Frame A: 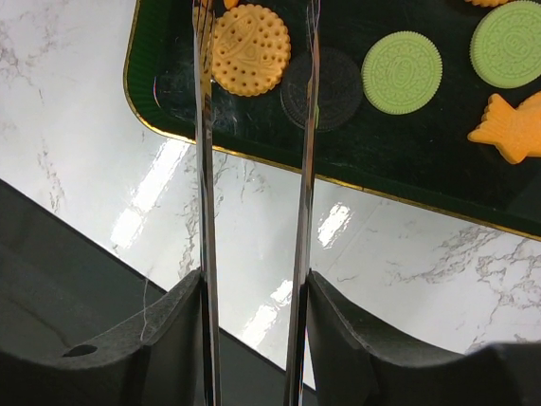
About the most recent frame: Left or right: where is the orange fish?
right
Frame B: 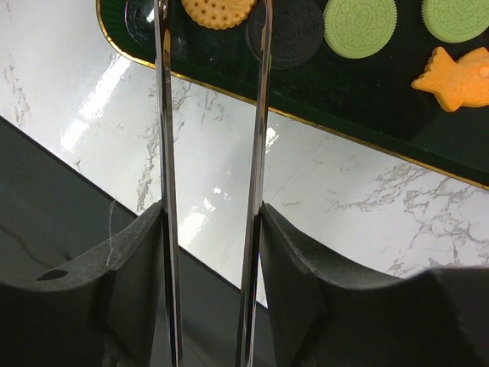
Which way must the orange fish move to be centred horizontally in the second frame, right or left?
left
